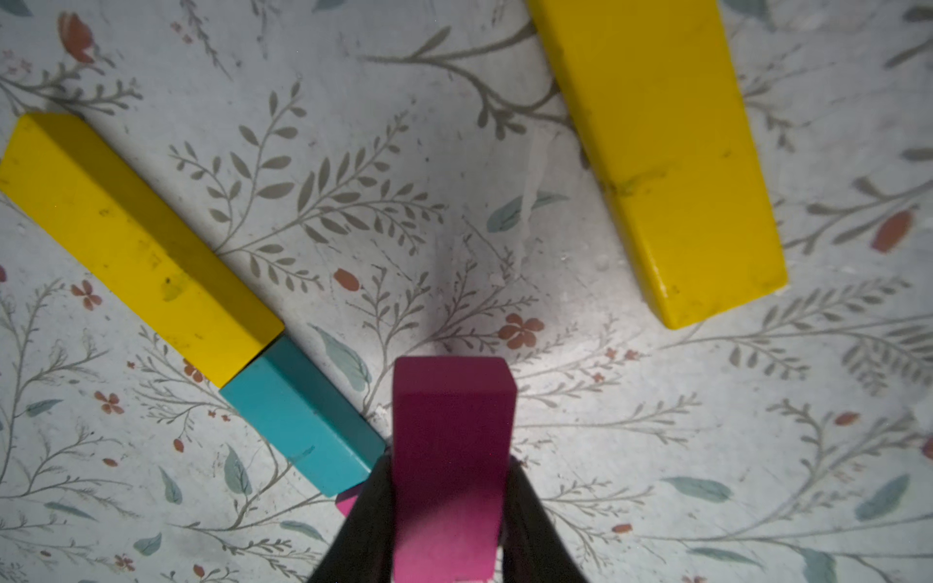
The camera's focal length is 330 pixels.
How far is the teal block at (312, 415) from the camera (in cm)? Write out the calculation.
Real size ≈ 3.1 cm
Edge pixels: (278, 449), (338, 391)
Size in the image = √((338 − 278)² + (449 − 391)²) = 83 px
Depth = focal length × real size / size in the image = 330 × 3.1 / 83 = 12.3 cm
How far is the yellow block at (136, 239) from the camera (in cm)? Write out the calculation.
Real size ≈ 3.2 cm
Edge pixels: (100, 280), (167, 206)
Size in the image = √((167 − 100)² + (280 − 206)²) = 100 px
Depth = focal length × real size / size in the image = 330 × 3.2 / 100 = 10.6 cm
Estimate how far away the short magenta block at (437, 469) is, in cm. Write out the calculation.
Real size ≈ 2.8 cm
Edge pixels: (392, 469), (507, 470)
Size in the image = √((507 − 392)² + (470 − 469)²) = 115 px
Depth = focal length × real size / size in the image = 330 × 2.8 / 115 = 8.0 cm
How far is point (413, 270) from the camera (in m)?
0.11
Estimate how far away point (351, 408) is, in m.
0.13
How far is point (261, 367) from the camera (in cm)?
11.4
